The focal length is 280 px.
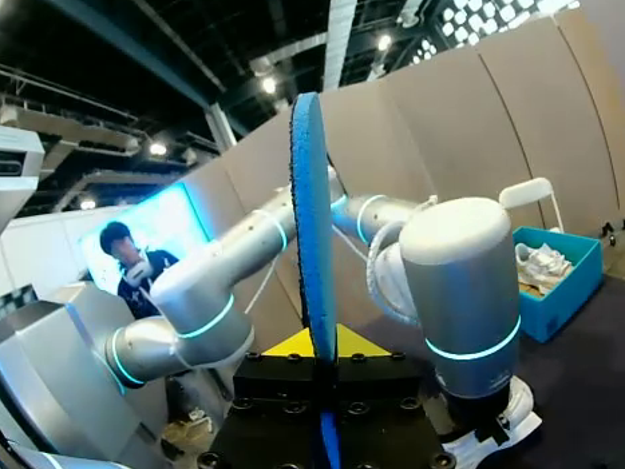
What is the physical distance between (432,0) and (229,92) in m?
4.58

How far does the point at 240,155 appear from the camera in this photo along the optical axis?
1.99 metres

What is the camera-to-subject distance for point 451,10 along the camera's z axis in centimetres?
346.3

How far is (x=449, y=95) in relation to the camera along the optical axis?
5.540ft

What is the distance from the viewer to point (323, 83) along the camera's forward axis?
17.185ft

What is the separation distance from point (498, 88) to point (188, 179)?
2472mm

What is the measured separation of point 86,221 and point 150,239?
1.55 m

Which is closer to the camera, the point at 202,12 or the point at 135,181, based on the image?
the point at 202,12

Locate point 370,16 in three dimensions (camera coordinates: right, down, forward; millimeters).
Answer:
(1084, -4328, 4282)

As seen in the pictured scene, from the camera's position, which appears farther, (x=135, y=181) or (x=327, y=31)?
(x=135, y=181)

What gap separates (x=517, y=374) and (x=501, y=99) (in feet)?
6.40

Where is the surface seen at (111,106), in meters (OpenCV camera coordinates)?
(-3.660, -2.238, 3.727)

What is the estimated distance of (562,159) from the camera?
4.676 ft

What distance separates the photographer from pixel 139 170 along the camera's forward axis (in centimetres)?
515.5

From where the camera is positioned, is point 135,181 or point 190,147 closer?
point 135,181

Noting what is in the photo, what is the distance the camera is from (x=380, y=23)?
4494 mm

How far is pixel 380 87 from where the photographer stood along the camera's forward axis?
180.2 cm
